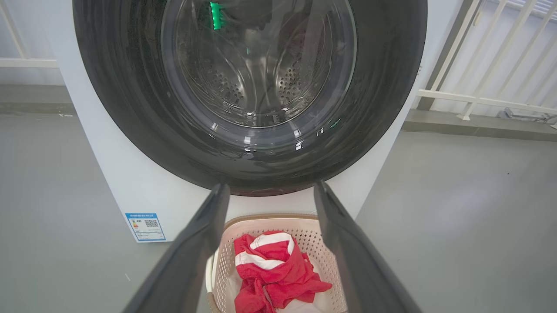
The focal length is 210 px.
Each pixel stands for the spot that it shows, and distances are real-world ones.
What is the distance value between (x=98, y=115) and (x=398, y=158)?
1.277 meters

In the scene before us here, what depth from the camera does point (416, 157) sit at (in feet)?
3.968

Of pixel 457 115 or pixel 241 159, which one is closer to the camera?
pixel 241 159

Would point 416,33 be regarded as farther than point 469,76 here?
No

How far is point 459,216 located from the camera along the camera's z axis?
889mm

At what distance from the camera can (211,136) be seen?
16.47 inches

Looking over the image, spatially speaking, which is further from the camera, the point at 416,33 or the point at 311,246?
the point at 311,246

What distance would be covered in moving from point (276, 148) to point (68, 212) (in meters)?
0.607

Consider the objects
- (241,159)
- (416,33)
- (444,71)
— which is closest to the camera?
(416,33)

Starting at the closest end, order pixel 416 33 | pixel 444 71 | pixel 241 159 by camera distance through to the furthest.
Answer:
pixel 416 33 < pixel 241 159 < pixel 444 71

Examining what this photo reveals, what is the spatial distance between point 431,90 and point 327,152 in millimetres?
1418

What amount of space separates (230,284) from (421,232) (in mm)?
720

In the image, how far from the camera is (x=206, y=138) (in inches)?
16.25

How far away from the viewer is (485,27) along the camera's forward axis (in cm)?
117.5

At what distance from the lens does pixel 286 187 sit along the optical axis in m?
0.468

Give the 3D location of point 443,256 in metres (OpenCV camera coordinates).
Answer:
(0.567, 0.314, 0.704)

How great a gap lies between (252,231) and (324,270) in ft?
0.699

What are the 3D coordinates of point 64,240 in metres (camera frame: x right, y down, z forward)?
(-0.535, 0.187, 0.497)

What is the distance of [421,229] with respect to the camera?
0.785 m

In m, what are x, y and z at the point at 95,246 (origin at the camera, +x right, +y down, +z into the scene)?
(-0.457, 0.202, 0.504)

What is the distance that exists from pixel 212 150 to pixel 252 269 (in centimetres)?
25.7

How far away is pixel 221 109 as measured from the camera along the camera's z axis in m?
0.400

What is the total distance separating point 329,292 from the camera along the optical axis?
49.0 centimetres
